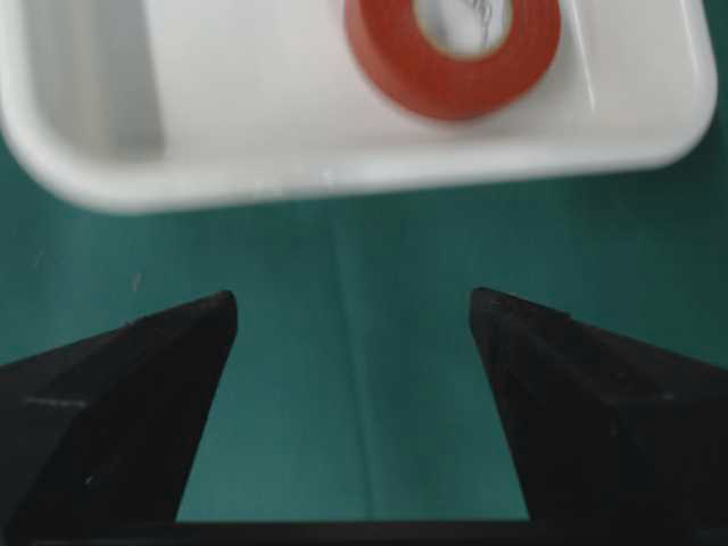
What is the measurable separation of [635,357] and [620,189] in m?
0.199

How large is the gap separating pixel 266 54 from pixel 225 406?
0.390 feet

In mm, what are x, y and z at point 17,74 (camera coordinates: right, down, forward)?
(-88, -54, 189)

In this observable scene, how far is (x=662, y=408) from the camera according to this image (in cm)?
8.3

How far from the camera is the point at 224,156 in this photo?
0.243 m

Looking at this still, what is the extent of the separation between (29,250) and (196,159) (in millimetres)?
59

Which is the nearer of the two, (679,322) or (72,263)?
(72,263)

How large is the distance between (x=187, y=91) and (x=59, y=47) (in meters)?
0.042

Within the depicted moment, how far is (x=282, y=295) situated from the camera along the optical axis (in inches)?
9.65

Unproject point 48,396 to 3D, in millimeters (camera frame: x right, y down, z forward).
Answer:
(-37, 13, 87)

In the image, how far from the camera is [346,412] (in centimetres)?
24.5

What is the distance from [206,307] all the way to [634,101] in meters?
0.192

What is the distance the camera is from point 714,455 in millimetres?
75

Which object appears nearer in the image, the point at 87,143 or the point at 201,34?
the point at 87,143

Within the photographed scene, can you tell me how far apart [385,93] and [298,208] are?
0.164 feet

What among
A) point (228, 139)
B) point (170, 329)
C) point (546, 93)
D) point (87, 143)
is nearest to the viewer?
point (170, 329)

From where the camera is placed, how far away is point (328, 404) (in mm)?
244

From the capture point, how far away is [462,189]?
26.7cm

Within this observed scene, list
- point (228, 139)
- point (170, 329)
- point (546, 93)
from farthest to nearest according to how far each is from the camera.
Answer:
point (546, 93)
point (228, 139)
point (170, 329)

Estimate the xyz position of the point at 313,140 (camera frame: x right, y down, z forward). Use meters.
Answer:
(-0.016, -0.049, 0.252)

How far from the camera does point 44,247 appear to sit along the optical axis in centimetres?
22.8

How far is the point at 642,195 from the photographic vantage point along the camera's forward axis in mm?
287
